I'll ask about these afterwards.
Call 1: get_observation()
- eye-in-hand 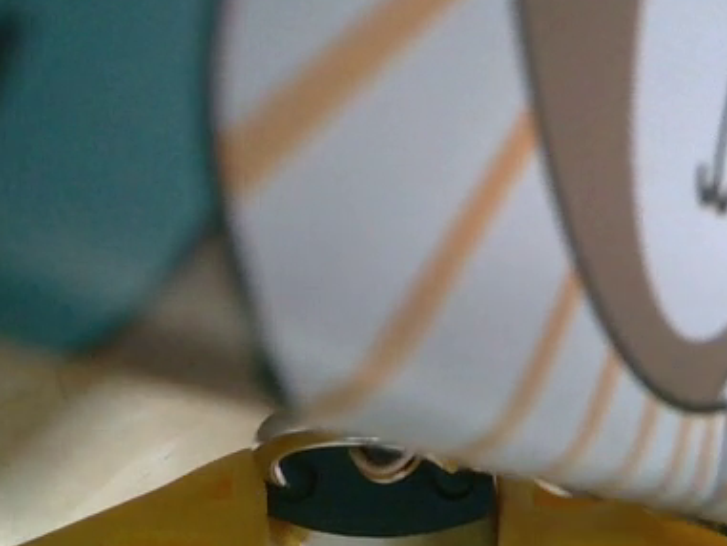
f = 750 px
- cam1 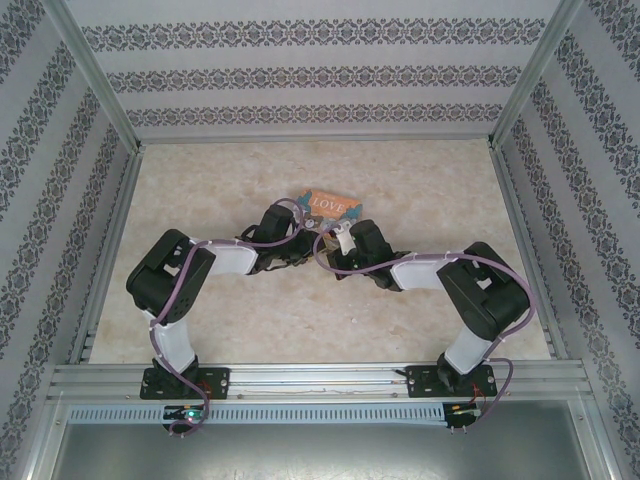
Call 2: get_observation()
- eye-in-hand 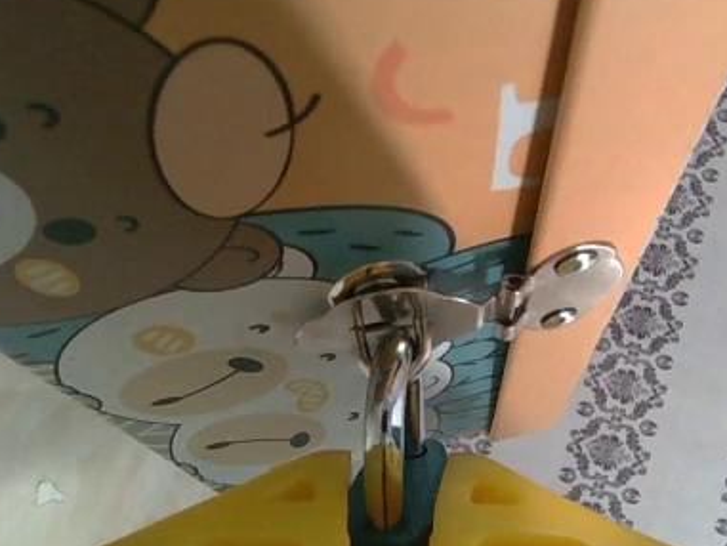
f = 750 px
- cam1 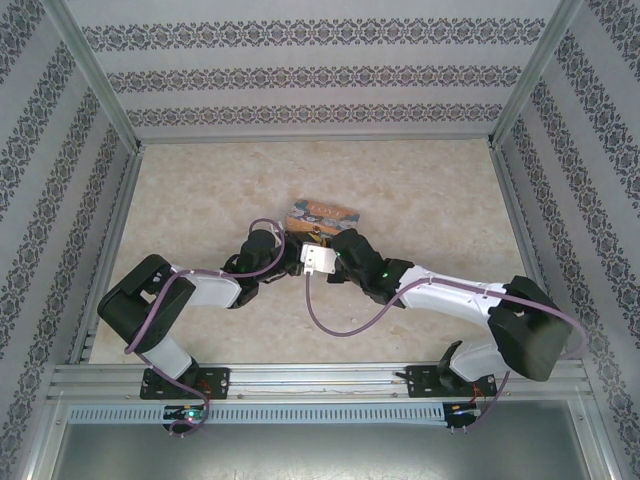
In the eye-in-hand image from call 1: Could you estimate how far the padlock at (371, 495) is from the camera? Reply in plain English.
3.2 inches.
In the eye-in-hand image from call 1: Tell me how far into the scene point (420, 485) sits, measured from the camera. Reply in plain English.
That's 3.2 inches.
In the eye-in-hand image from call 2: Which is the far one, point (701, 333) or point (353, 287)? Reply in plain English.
That would be point (701, 333).
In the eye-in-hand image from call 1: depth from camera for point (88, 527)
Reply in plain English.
That's 3.0 inches.
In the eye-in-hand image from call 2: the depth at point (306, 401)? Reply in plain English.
Somewhere near 4.9 inches.
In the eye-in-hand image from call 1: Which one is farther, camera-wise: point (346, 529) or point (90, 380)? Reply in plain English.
Point (90, 380) is the farther one.
